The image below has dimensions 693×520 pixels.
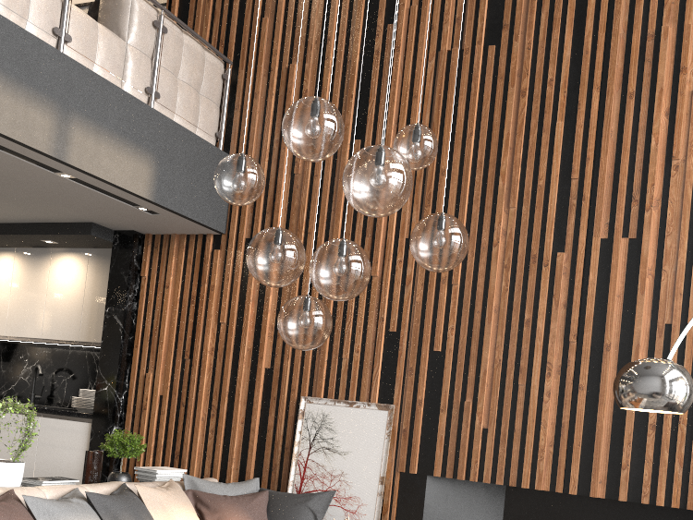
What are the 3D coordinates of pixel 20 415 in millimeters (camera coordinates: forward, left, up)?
(6729, 2754, -1304)

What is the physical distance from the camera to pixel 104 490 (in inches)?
176

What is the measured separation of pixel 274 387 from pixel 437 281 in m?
1.43

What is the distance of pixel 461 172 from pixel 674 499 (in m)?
2.52

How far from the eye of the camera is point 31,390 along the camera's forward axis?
7.35 metres

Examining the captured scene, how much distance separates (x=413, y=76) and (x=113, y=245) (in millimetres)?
2711

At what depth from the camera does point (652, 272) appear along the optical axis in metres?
4.96

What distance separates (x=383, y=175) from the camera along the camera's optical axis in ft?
8.79

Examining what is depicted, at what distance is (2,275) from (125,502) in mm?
3891

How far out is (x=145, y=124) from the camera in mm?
5531

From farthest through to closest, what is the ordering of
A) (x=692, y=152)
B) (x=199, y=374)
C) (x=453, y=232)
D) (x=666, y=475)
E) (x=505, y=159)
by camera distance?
(x=199, y=374)
(x=505, y=159)
(x=692, y=152)
(x=666, y=475)
(x=453, y=232)

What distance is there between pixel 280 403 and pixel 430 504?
1327 millimetres

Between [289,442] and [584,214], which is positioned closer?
[584,214]

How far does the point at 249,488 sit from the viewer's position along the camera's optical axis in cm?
529

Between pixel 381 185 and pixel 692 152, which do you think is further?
pixel 692 152

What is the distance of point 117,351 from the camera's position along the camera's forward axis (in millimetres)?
6402

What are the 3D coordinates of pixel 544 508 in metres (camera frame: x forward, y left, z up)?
(5.32, -1.35, -1.68)

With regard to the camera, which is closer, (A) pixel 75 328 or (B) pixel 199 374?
(B) pixel 199 374

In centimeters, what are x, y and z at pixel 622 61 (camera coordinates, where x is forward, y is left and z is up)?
(535, -174, 123)

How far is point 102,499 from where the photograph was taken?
410 centimetres

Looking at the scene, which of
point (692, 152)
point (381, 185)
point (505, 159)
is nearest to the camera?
point (381, 185)

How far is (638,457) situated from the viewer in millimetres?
4745

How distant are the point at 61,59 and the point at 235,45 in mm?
2046
